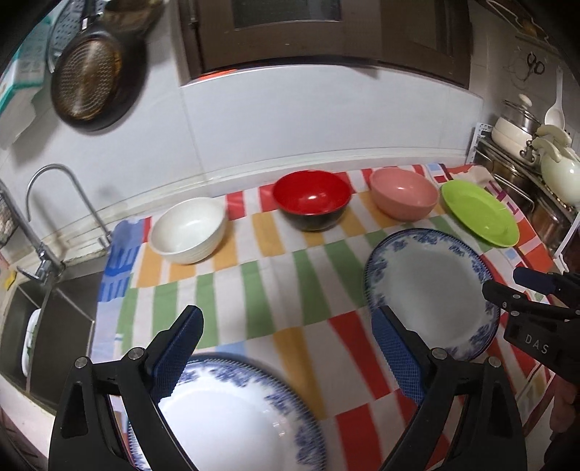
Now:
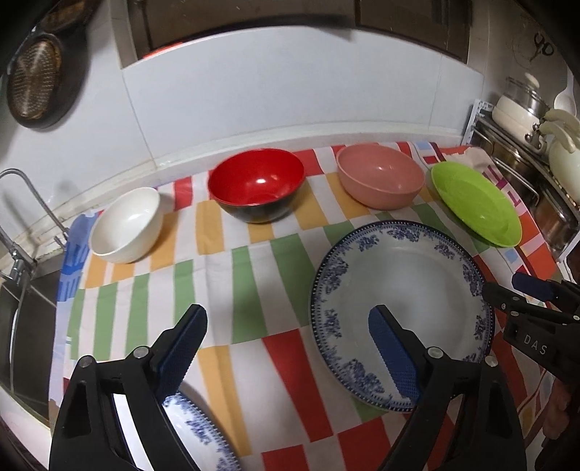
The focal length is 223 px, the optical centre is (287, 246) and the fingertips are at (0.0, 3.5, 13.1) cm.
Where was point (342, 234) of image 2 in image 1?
[379, 240]
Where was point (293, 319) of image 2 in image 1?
[350, 303]
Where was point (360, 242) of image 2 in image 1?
[394, 245]
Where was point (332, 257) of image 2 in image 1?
[375, 256]
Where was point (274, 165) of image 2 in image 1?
[322, 183]
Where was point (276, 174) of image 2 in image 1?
[325, 191]
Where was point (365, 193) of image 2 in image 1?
[393, 208]
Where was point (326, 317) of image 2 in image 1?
[377, 299]
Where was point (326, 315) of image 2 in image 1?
[376, 298]
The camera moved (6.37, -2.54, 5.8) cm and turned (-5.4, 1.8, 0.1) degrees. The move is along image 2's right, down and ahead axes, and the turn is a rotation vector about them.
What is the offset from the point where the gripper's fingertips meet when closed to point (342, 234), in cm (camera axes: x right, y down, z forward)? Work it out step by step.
Same point in image 1: (379, 240)
Lens distortion: too large to triangulate
Depth by eye ≈ 26.8 cm
Right of the camera = (x - centre x) * depth / focal length = (342 - 287) * 26.8 / 223 = 6.6 cm
Down from the camera = (y - centre y) * depth / focal length = (234 - 246) * 26.8 / 223 = -1.4 cm
From the fingertips = (right, down, depth) - fingertips = (6.6, -1.4, 26.8) - (0.0, 3.5, 13.1) = (6.6, -4.9, 13.7) cm
Between the fingers? no
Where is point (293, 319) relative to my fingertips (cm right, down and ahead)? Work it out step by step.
Same point in image 1: (350, 303)
Lens distortion: too large to triangulate
Depth by eye ≈ 20.8 cm
Right of the camera ≈ 0.6 cm
Down from the camera ≈ 7.0 cm
From the fingertips = (right, down, depth) - fingertips = (0.6, 7.0, 20.8) - (0.0, 3.5, 13.1) = (0.6, 3.5, 7.7) cm
Between the fingers? no
